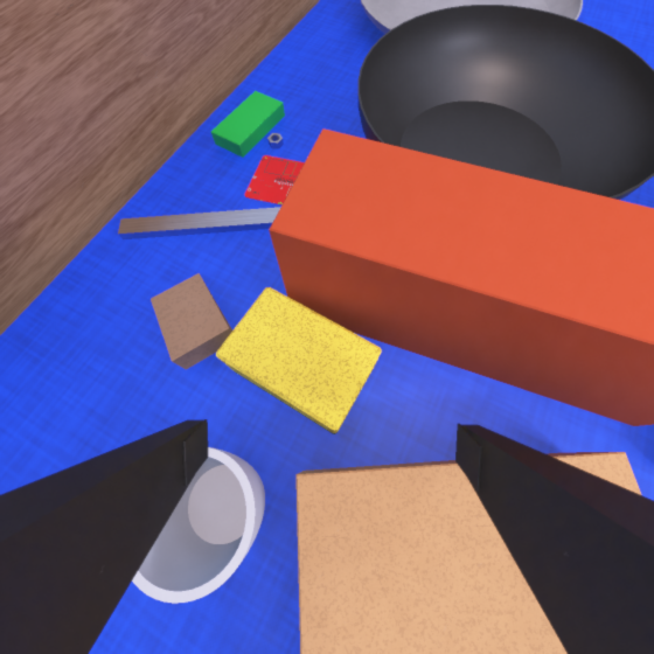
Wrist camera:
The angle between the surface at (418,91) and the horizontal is 37°.
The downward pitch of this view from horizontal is 68°.
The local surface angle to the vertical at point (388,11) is 90°.
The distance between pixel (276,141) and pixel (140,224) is 147 mm.
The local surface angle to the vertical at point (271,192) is 90°.
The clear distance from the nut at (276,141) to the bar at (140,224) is 80 mm.
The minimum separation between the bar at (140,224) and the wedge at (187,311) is 39 mm.
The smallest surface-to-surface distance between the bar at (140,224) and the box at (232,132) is 70 mm.
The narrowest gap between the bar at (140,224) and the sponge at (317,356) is 79 mm.
